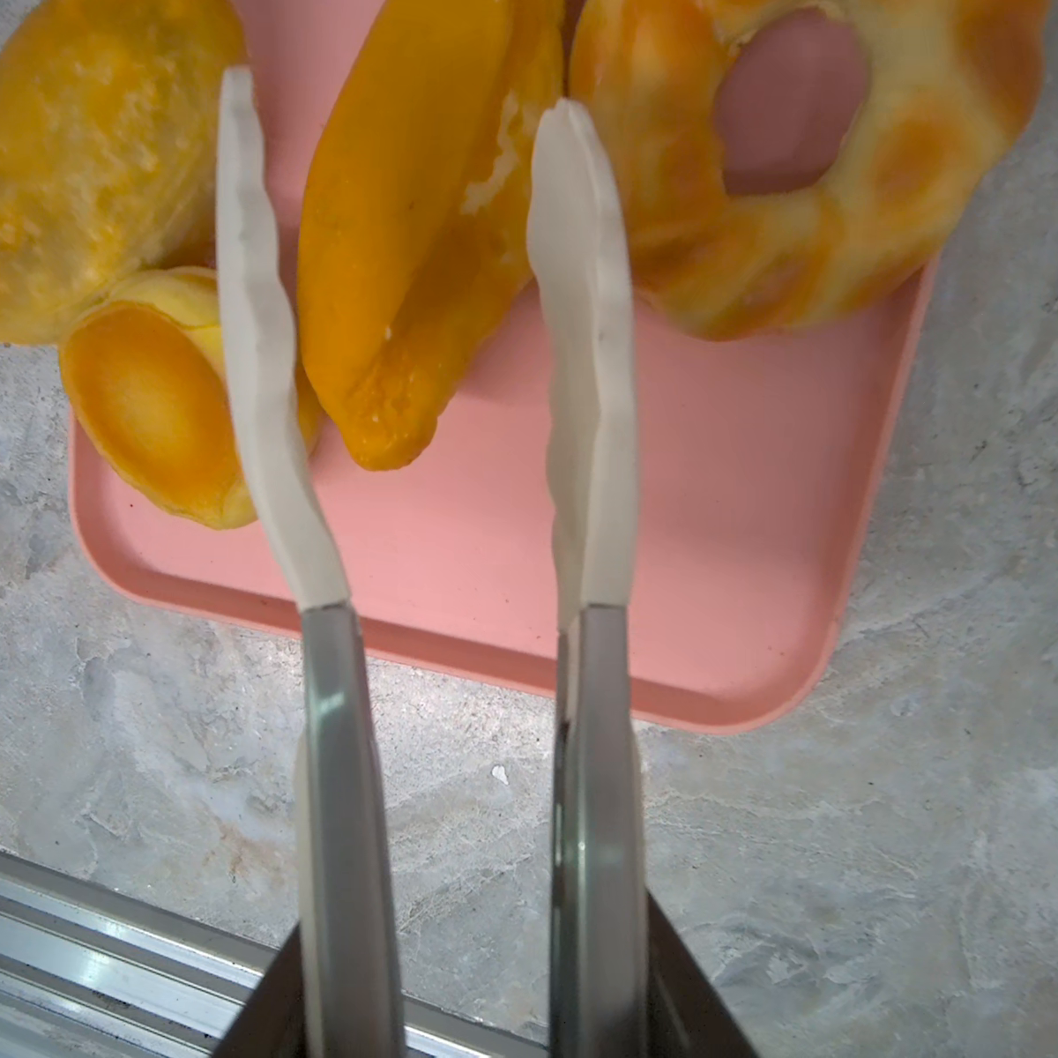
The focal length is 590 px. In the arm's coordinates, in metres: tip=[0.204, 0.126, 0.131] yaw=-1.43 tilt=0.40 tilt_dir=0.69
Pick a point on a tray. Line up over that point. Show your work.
Tray: at (766, 416)
Spot straight below the gripper: (542, 690)
Gap right in the picture ≈ 0.067 m
Gap up in the picture ≈ 0.083 m
Picture right, in the arm's axes = (cos(yaw), sin(yaw)) = (cos(-1.43), sin(-1.43)) = (0.140, -0.990)
Picture up, in the arm's axes = (-sin(yaw), cos(yaw)) = (0.990, 0.140)
Move = gap right × picture right + gap up × picture up = 0.067 × (0.140, -0.990) + 0.083 × (0.990, 0.140) = (0.092, -0.055) m
Goal = tip + move = (0.204, 0.126) + (0.092, -0.055) = (0.296, 0.071) m
Distance to move = √(0.092² + (-0.055)²) = 0.107 m
Lined up already (within 0.02 m)? 0.107 ≥ 0.02, so no
